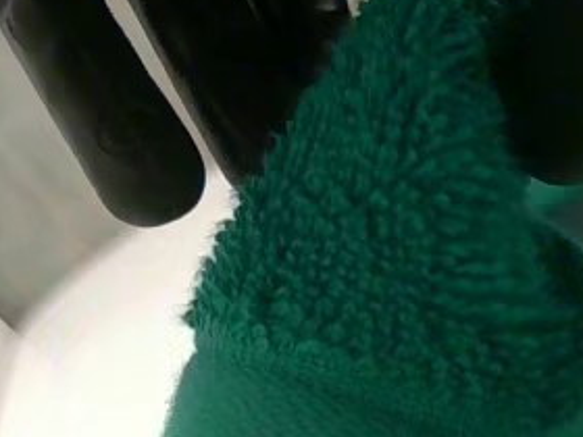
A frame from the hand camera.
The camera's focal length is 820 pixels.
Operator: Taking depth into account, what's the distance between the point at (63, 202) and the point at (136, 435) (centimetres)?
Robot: Approx. 31.7 centimetres.
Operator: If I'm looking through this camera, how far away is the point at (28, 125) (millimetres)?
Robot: Approx. 679 millimetres.
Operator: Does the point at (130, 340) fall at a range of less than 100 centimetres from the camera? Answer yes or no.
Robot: Yes.
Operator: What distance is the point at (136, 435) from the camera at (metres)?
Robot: Approx. 0.436 metres.
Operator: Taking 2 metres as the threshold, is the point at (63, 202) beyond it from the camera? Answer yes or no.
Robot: No.
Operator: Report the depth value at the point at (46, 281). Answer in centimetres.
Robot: Approx. 72.4 centimetres.
